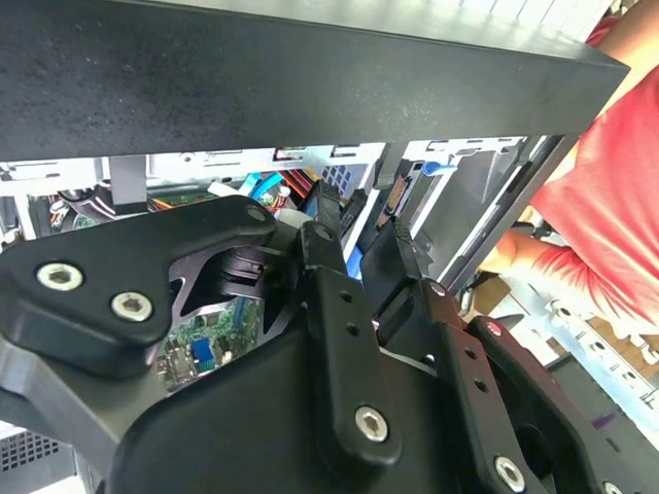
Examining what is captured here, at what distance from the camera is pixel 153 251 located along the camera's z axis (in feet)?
0.262

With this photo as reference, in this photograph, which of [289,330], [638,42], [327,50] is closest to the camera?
[289,330]

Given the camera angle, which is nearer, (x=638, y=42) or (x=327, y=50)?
(x=327, y=50)

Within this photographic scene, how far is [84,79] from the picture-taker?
0.084 m

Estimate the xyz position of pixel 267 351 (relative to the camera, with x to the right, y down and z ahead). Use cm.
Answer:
(-1.2, 2.0, 7.8)

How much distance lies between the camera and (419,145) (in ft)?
0.537

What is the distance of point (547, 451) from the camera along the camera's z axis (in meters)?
0.093

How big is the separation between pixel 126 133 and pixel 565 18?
0.478m

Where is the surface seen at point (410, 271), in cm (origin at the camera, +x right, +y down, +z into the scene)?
(2.6, 0.8, 12.9)

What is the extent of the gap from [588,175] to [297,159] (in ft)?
2.525

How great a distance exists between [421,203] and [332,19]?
0.139 metres

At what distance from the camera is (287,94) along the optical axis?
11.1 centimetres

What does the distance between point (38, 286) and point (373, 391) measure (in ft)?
0.184

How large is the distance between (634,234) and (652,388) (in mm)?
1957

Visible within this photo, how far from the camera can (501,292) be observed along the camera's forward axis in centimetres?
264.4

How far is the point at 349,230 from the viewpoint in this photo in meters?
0.227

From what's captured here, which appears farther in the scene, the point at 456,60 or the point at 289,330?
the point at 456,60

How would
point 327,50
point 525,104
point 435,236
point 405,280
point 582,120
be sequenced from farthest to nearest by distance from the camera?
1. point 435,236
2. point 582,120
3. point 525,104
4. point 405,280
5. point 327,50

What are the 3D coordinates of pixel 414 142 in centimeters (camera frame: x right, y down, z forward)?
(3.4, -4.1, 16.1)

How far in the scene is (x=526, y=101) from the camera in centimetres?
16.9

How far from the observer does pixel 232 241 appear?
99 millimetres

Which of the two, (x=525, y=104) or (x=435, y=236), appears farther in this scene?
(x=435, y=236)
